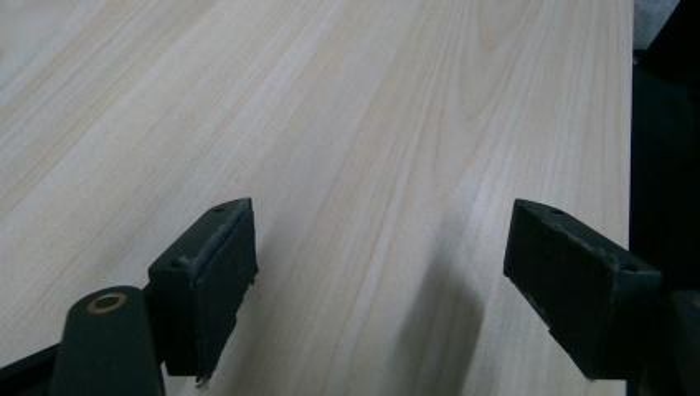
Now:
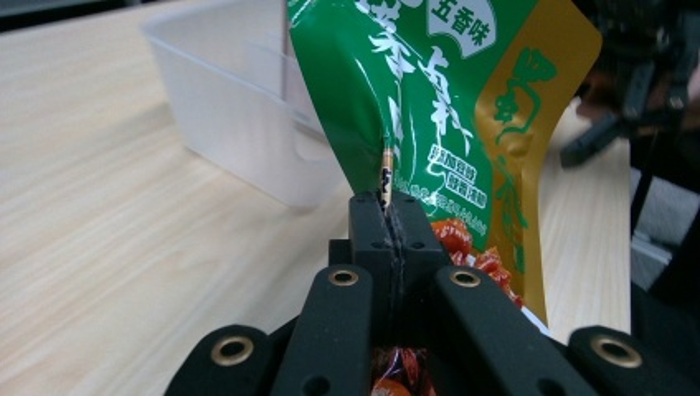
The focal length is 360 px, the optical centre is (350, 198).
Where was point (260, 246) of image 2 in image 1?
[77, 27]
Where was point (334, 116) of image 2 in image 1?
out of view
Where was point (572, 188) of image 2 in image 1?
out of view
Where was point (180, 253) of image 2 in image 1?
out of view
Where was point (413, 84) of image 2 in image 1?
out of view
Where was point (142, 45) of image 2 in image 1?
out of view
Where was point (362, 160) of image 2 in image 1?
out of view
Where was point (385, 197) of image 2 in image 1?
out of view
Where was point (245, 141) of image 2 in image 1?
out of view
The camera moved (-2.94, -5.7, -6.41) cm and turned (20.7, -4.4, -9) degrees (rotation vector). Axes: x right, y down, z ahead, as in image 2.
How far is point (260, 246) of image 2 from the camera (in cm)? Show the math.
Same point in image 1: (77, 27)
Lens distortion: small
Corrected for the turn = (77, 27) rotated by (-20.7, 4.4, 9) degrees = (160, 141)
Parallax in y = 141 - 246 = -105 px
Pixels from centre = 141 - 198 = -57 px
Depth = (focal length · move down - pixels from centre · move ahead) / parallax = (360 · (-5.7) - (-57) · (-6.41)) / (-105) = (-2052 - 365.37) / (-105) = -2417.37 / (-105) = 23.0 cm
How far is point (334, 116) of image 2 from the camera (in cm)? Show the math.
Same point in image 1: out of view, so can't triangulate
Depth ≈ 13.0 cm
